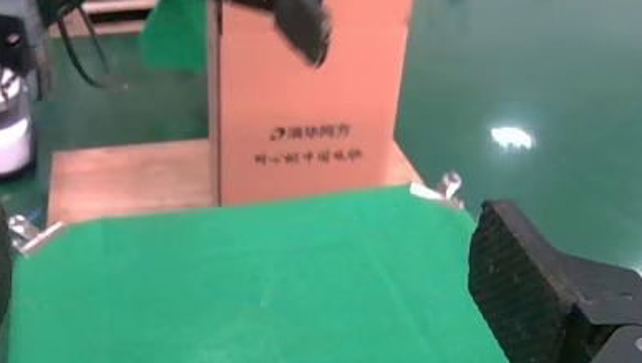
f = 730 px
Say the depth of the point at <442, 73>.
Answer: 1.36 metres.
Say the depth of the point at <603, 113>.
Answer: 1.26 metres.
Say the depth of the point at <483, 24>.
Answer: 1.57 metres.
